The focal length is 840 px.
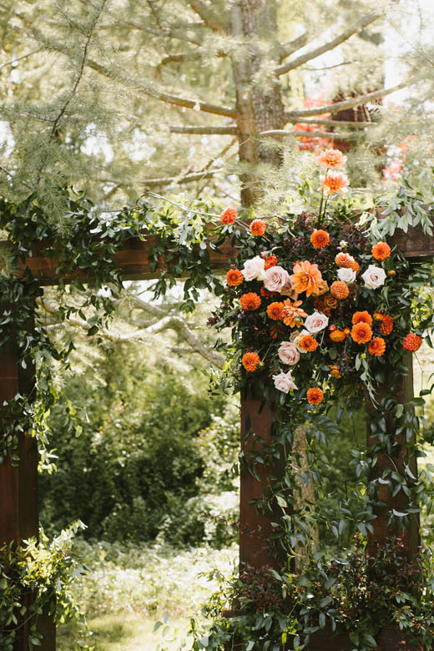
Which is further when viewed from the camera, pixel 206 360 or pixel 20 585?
pixel 206 360

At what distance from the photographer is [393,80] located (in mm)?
6807

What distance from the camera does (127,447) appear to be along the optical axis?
382 inches

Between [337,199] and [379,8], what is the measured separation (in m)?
1.81

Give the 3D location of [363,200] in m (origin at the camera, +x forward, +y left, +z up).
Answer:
(3.58, -0.61, 0.51)

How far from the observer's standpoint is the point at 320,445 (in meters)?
3.53

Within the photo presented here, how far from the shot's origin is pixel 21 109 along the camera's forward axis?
354 cm

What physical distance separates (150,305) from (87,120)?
6.60 feet

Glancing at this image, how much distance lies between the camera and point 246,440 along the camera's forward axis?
3.53 metres

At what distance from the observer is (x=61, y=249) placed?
3.87 m

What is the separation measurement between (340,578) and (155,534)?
244 inches

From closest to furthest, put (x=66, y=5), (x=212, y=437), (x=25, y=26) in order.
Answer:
1. (x=66, y=5)
2. (x=25, y=26)
3. (x=212, y=437)

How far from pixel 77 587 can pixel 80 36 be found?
17.3 feet

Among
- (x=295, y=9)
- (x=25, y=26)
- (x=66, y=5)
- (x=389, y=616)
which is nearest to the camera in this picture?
(x=389, y=616)

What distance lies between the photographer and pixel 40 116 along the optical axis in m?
3.56

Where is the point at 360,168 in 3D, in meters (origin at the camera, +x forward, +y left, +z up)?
(4.98, -0.82, 0.90)

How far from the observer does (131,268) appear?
3851 mm

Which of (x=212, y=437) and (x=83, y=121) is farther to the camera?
(x=212, y=437)

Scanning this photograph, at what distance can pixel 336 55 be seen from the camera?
22.8 feet

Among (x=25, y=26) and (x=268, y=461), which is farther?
(x=25, y=26)

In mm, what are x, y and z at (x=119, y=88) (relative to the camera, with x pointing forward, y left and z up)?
(3819, 439, 1052)

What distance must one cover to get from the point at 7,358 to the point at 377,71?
3.57 meters

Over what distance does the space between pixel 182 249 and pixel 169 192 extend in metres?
2.08
